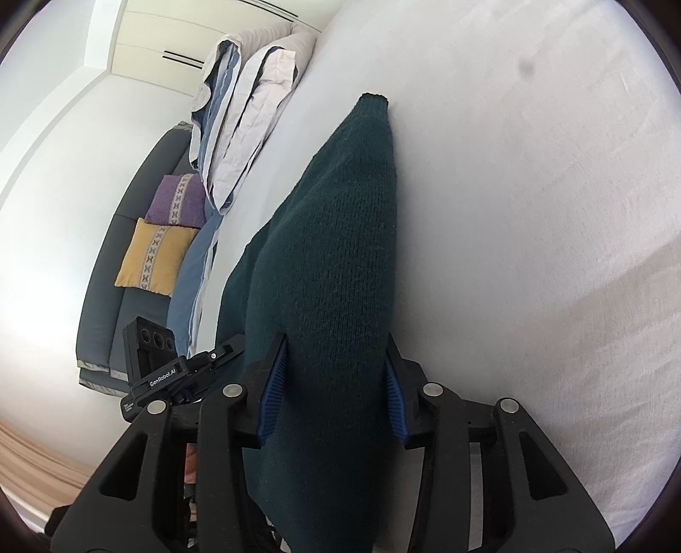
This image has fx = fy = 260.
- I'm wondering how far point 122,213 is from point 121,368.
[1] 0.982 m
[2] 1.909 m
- [1]
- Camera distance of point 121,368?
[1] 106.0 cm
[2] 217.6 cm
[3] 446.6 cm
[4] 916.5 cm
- [1]
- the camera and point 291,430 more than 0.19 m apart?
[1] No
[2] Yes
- [1]
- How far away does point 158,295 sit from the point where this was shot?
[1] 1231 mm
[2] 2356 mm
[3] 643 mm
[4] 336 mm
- [1]
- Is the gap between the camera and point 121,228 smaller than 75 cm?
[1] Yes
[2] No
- [2]
